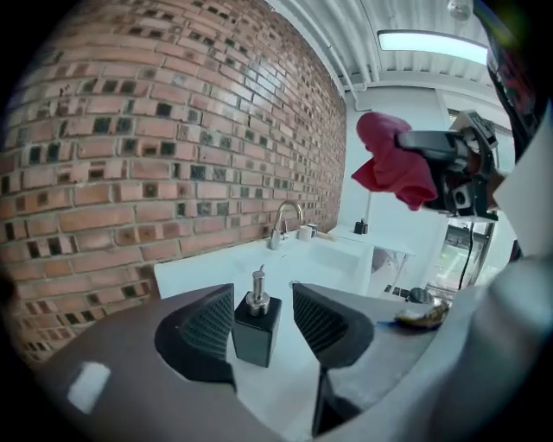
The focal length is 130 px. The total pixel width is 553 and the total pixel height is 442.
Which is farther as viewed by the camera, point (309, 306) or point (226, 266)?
point (226, 266)

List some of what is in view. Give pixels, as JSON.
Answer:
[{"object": "dispenser", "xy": [257, 332]}]

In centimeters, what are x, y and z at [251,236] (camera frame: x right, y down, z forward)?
(-13.4, 8.8, 61.5)

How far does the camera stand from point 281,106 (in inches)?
22.65

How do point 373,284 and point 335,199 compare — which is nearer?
point 373,284

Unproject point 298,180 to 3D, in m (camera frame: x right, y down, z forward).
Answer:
(0.129, -0.251, 0.831)

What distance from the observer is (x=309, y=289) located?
0.092m

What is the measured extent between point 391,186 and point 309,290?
0.144 meters

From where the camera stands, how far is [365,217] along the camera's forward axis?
1538 millimetres

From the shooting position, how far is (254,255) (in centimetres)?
55.7

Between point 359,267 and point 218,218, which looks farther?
point 359,267

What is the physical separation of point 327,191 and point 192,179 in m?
1.188

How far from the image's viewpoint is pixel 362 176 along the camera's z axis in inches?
5.96

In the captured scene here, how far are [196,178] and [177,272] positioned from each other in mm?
306

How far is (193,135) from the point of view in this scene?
1.092ft

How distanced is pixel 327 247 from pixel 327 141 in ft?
3.205

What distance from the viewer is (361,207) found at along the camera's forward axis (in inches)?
61.08

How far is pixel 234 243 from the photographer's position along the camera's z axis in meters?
0.549
